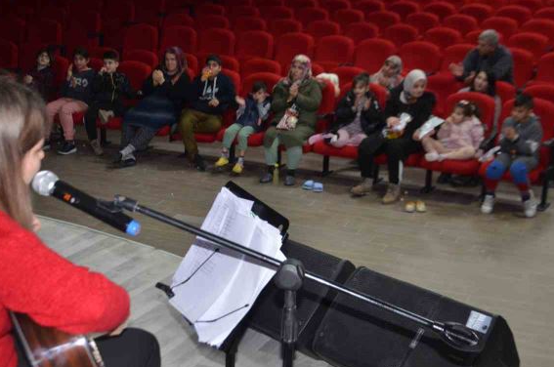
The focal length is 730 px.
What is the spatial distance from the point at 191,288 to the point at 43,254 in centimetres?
145

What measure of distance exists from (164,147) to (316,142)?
1.68m

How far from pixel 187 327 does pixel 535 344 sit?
1549 mm

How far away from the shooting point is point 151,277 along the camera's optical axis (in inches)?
145

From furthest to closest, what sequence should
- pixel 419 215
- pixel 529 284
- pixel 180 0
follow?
1. pixel 180 0
2. pixel 419 215
3. pixel 529 284

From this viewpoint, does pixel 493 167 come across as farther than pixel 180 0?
No

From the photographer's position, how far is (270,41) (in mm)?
7440

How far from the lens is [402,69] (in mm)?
6352

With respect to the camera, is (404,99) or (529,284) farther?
(404,99)

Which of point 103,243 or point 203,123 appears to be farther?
point 203,123

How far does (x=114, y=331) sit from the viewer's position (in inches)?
62.6

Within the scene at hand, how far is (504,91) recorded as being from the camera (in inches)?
222

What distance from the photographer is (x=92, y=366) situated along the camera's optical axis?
4.72 feet

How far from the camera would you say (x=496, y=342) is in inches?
91.5

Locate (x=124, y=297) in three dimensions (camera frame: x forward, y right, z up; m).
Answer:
(1.47, -0.31, -0.23)

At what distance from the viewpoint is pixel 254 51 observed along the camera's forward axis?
7.49 metres

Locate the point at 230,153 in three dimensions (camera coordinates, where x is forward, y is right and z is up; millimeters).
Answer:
(6033, -388, 246)

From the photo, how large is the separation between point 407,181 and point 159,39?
3.81m

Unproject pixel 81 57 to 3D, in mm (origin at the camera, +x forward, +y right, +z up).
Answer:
(6610, -1776, 1150)

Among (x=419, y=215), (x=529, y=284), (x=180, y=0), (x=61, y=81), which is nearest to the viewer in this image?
(x=529, y=284)

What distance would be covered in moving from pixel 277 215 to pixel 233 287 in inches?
12.2

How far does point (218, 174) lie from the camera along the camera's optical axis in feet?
19.3

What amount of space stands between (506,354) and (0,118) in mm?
1762
